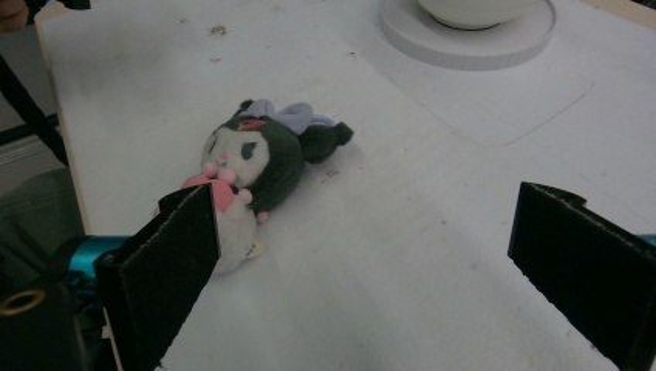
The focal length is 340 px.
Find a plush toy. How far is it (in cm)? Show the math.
Position in the image: (260, 147)
Opposite edges: (206, 140), (283, 200)
Size in pixels = sqrt((283 - 206)**2 + (200 - 140)**2) = 98 px
Physical size ~ 6.0 cm
Depth = focal length * physical size / size in pixels = 340 * 6.0 / 98 = 20.8 cm
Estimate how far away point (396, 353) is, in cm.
17.2
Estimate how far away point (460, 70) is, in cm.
29.7
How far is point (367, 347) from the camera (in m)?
0.175
